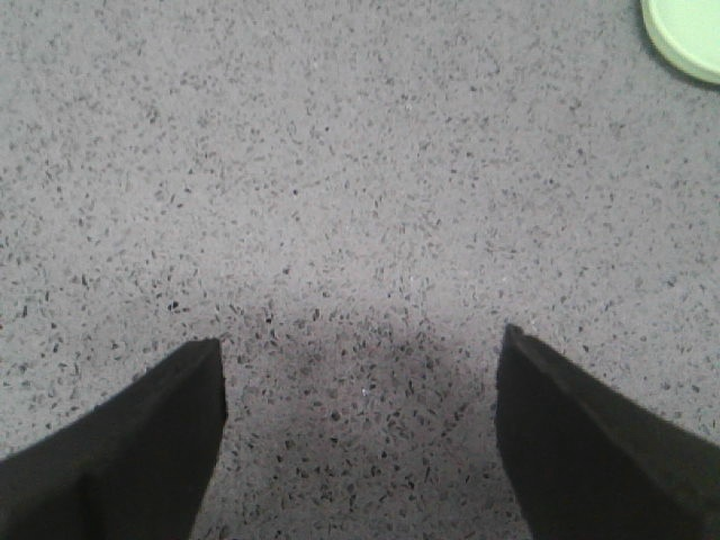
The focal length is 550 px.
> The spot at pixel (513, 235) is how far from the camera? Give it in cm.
Looks like 21.8 cm.
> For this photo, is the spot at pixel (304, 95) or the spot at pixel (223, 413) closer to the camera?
The spot at pixel (223, 413) sits closer.
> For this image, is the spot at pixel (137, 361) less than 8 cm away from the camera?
no
